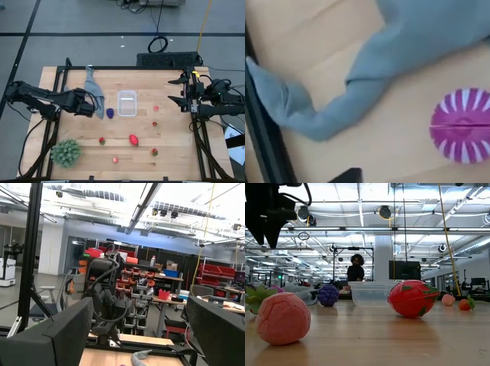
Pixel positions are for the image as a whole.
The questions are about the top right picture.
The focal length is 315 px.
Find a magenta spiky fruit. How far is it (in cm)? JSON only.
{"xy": [469, 125], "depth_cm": 20.9}
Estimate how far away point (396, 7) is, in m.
0.226
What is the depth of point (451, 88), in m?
0.257
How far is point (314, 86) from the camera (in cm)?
29.9
